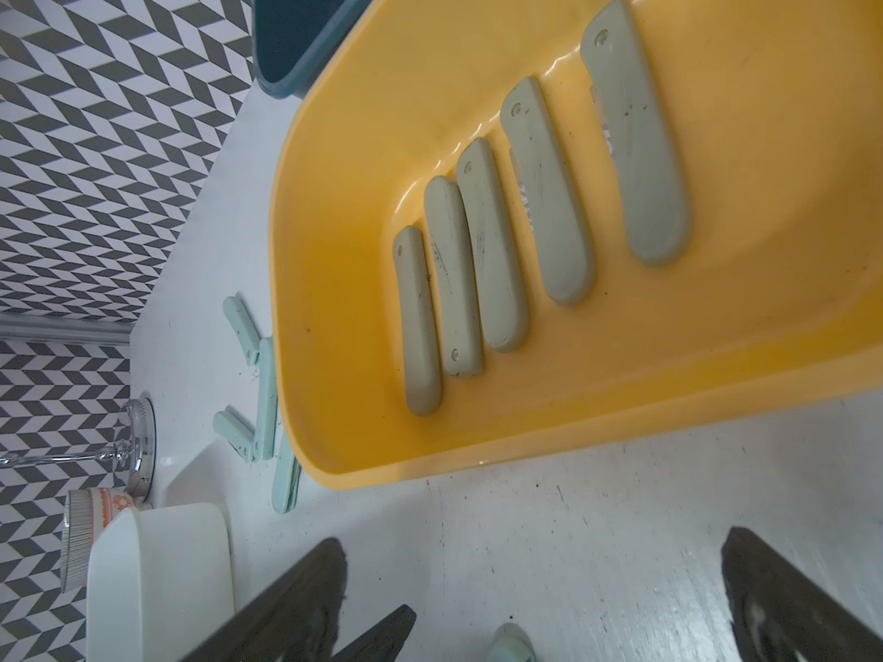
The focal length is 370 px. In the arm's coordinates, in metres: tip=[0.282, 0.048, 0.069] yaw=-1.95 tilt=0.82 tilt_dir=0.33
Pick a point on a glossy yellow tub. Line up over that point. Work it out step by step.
Glossy yellow tub: at (839, 106)
Where the gripper would land: (596, 501)
Gap right in the image ≈ 0.077 m
Gap up in the image ≈ 0.116 m
Image right, in the arm's axes = (cos(yaw), sin(yaw)) = (cos(-1.95), sin(-1.95)) = (-0.370, -0.929)
Image up, in the arm's axes = (-sin(yaw), cos(yaw)) = (0.929, -0.370)
Move = gap right × image right + gap up × image up = 0.077 × (-0.370, -0.929) + 0.116 × (0.929, -0.370) = (0.079, -0.114) m
New position = tip + move = (0.282, 0.048) + (0.079, -0.114) = (0.361, -0.066) m
Distance to move = √(0.079² + (-0.114)²) = 0.139 m
Lined up before the move (within 0.02 m)? 0.139 ≥ 0.02, so no
